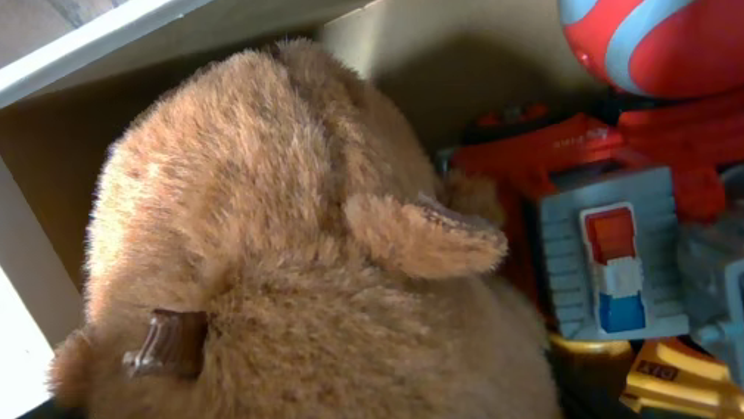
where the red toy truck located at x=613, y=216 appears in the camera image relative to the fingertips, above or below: above
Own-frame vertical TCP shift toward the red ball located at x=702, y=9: up
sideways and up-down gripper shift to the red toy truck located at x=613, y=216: 0.057 m right, then 0.026 m up
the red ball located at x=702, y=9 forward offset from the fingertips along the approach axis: 0.032 m
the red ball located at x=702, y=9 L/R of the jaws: right
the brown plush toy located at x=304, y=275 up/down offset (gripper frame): 0.034 m up
